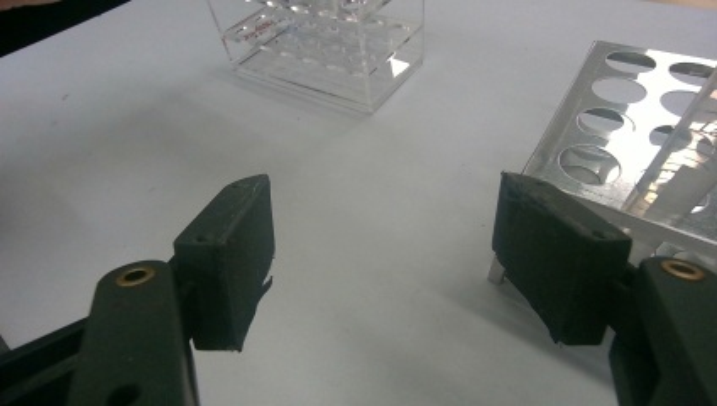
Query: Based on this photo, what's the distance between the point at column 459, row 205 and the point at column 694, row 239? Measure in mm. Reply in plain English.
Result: A straight line from the point at column 459, row 205 to the point at column 694, row 239 would be 114 mm long.
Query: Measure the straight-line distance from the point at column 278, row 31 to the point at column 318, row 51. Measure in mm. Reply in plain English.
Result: As the crow flies, the point at column 278, row 31 to the point at column 318, row 51 is 37 mm.
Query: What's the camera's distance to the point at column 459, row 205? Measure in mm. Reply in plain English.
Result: The scene depth at the point at column 459, row 205 is 211 mm.
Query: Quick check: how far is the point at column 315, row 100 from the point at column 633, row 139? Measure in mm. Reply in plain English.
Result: The point at column 315, row 100 and the point at column 633, row 139 are 217 mm apart.
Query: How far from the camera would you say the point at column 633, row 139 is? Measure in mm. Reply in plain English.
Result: The estimated depth of the point at column 633, row 139 from the camera is 128 mm.
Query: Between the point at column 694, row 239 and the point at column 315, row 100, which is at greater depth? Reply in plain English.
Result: Between the point at column 694, row 239 and the point at column 315, row 100, the object deeper in the scene is the point at column 315, row 100.
